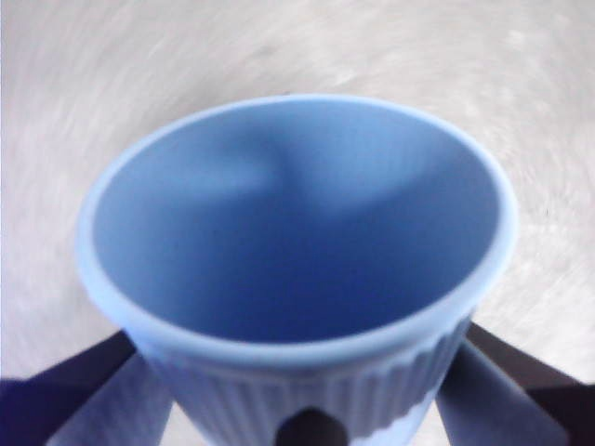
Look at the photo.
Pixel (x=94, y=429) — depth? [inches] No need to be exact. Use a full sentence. The estimated depth of pixel (x=94, y=429) from the camera is 2 inches.
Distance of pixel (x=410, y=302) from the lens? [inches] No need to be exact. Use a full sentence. The distance from the camera to pixel (x=410, y=302) comes out to 5 inches.
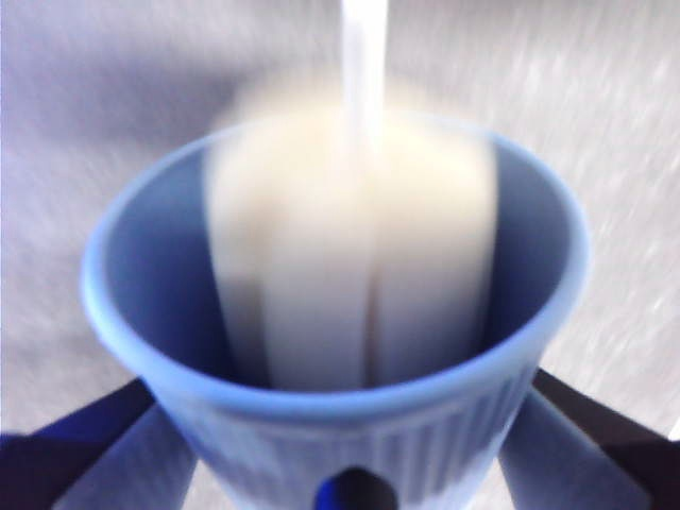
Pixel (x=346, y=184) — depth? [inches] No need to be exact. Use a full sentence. The estimated depth of pixel (x=346, y=184) from the camera is 5 inches.
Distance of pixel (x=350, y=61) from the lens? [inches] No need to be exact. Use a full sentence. The distance from the camera to pixel (x=350, y=61) comes out to 6 inches.
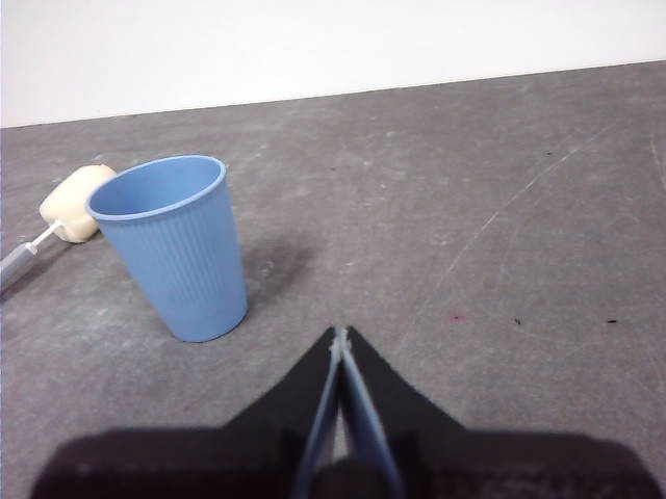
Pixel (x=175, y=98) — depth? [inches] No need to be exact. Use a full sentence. The estimated depth of pixel (x=175, y=98) from the camera is 31 inches.
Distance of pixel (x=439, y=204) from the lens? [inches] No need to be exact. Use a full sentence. The distance from the camera to pixel (x=439, y=204) comes out to 17 inches.
